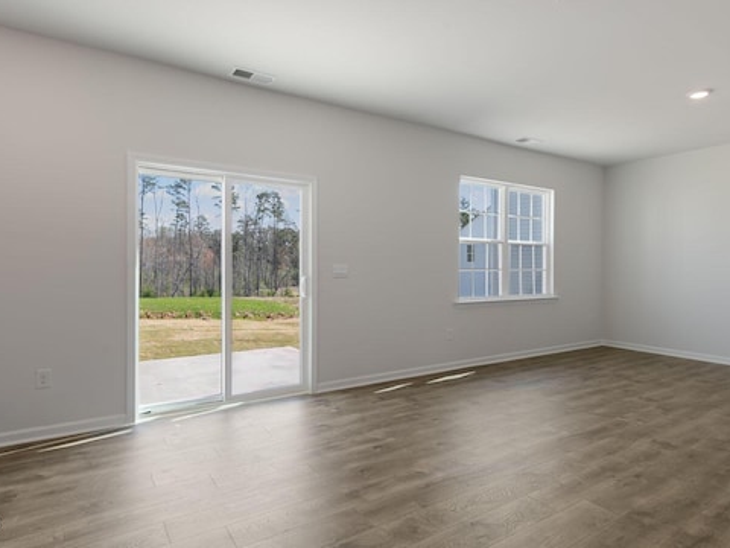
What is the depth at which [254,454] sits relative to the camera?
9.52 ft

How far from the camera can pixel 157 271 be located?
145 inches

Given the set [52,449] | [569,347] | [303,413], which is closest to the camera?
[52,449]

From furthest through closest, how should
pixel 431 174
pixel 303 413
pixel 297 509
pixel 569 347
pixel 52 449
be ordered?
pixel 569 347
pixel 431 174
pixel 303 413
pixel 52 449
pixel 297 509

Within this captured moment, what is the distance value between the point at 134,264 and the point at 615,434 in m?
3.82

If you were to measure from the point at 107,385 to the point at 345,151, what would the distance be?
294 centimetres

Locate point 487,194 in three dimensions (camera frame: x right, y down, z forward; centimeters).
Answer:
(163, -106, 594)

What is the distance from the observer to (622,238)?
680 centimetres

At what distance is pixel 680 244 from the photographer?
6131mm

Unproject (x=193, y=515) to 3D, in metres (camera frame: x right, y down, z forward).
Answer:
(-0.83, 1.17, 2.19)

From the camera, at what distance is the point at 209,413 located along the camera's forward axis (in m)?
3.71

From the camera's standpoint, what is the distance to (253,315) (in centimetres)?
413

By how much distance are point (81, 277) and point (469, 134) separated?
14.3 feet

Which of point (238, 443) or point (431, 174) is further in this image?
point (431, 174)

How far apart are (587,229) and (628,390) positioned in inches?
125

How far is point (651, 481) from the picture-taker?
8.27ft

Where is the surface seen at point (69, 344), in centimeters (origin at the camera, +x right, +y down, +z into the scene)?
(-213, 51, 326)

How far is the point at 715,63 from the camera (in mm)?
3440

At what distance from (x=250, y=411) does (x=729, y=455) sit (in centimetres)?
343

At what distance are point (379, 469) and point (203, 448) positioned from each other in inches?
47.5

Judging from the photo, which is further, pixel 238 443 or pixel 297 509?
pixel 238 443

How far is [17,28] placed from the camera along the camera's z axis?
3.08m

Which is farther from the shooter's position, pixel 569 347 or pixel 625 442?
pixel 569 347
